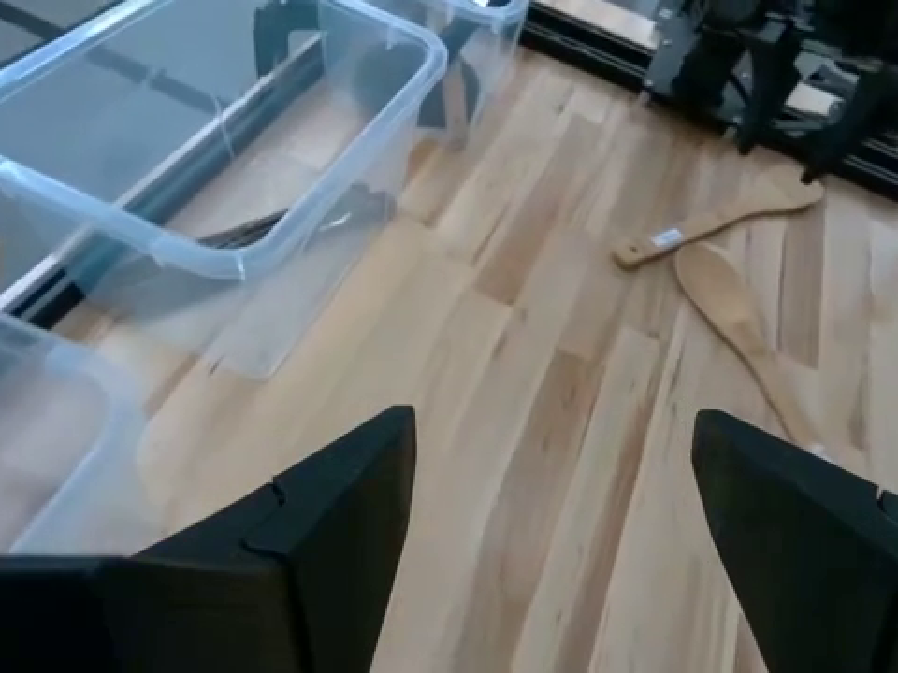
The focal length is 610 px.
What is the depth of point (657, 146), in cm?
67.5
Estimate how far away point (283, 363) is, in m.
0.430
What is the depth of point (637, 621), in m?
0.380
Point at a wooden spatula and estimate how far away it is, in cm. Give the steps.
Location: (715, 288)
Edge pixels: (685, 246), (809, 417)
Apparent size = sqrt((809 - 685)**2 + (417 - 246)**2) = 211 px
Actual size ~ 19.0 cm
Distance from the camera = focal length * actual size / apparent size = 610 * 19.0 / 211 = 54.9 cm
